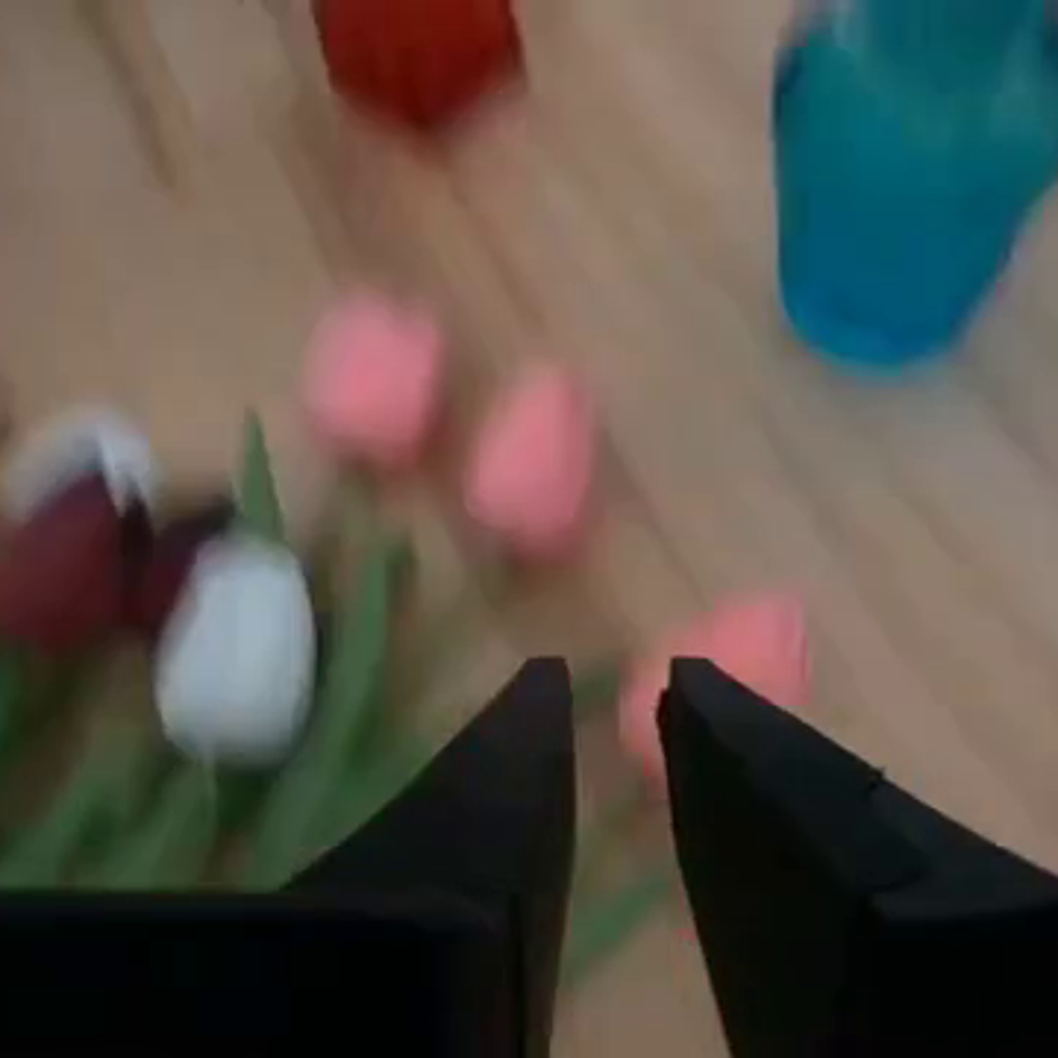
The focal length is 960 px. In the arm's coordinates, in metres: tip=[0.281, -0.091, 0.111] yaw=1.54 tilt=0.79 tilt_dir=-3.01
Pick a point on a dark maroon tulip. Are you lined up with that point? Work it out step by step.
Dark maroon tulip: pixel (51, 577)
Where the gripper would land if lowered vertically: (667, 826)
Error right in the image ≈ -0.145 m
Error up in the image ≈ 0.056 m
Image right, in the arm's axes = (cos(yaw), sin(yaw)) = (cos(1.54), sin(1.54)) = (0.031, 1.000)
Image up, in the arm's axes = (-sin(yaw), cos(yaw)) = (-1.000, 0.031)
Move = error right × image right + error up × image up = -0.145 × (0.031, 1.000) + 0.056 × (-1.000, 0.031) = (-0.060, -0.143) m
New position = tip + move = (0.281, -0.091) + (-0.060, -0.143) = (0.221, -0.234) m
Length of the move = √((-0.060)² + (-0.143)²) = 0.155 m
Lined up (within 0.02 m)? 0.155 ≥ 0.02, so no
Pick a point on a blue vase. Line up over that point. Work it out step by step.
Blue vase: pixel (941, 92)
Where the gripper would land if lowered vertically: (667, 826)
Error right in the image ≈ 0.063 m
Error up in the image ≈ 0.128 m
Image right, in the arm's axes = (cos(yaw), sin(yaw)) = (cos(1.54), sin(1.54)) = (0.031, 1.000)
Image up, in the arm's axes = (-sin(yaw), cos(yaw)) = (-1.000, 0.031)
Move = error right × image right + error up × image up = 0.063 × (0.031, 1.000) + 0.128 × (-1.000, 0.031) = (-0.126, 0.067) m
New position = tip + move = (0.281, -0.091) + (-0.126, 0.067) = (0.155, -0.024) m
Length of the move = √((-0.126)² + 0.067²) = 0.143 m
Already lined up (within 0.02 m)? 0.143 ≥ 0.02, so no
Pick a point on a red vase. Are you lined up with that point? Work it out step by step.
Red vase: pixel (418, 54)
Where the gripper would land if lowered vertically: (667, 826)
Error right in the image ≈ -0.064 m
Error up in the image ≈ 0.227 m
Image right, in the arm's axes = (cos(yaw), sin(yaw)) = (cos(1.54), sin(1.54)) = (0.031, 1.000)
Image up, in the arm's axes = (-sin(yaw), cos(yaw)) = (-1.000, 0.031)
Move = error right × image right + error up × image up = -0.064 × (0.031, 1.000) + 0.227 × (-1.000, 0.031) = (-0.229, -0.057) m
New position = tip + move = (0.281, -0.091) + (-0.229, -0.057) = (0.052, -0.148) m
Length of the move = √((-0.229)² + (-0.057)²) = 0.236 m
Lined up (within 0.02 m)? 0.236 ≥ 0.02, so no
